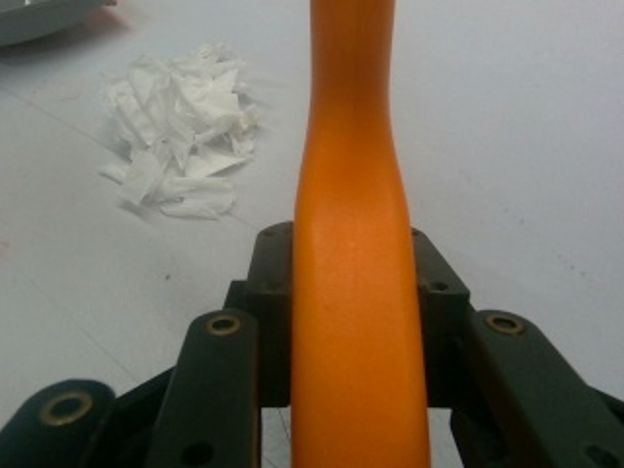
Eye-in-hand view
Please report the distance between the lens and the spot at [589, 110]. 24.2 centimeters.
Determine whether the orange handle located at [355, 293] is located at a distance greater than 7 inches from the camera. No.
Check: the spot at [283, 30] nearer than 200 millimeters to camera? No.
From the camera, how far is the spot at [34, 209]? 25.9 centimeters.
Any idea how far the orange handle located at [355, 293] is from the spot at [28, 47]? 44.6 centimeters.
